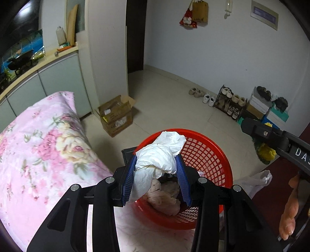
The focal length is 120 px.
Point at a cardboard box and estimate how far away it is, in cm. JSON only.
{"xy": [116, 118], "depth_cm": 96.0}
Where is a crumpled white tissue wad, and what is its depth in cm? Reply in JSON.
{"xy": [159, 155], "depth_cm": 10.8}
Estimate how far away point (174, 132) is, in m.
0.141
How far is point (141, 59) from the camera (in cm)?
201.7
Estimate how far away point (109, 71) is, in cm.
81.4
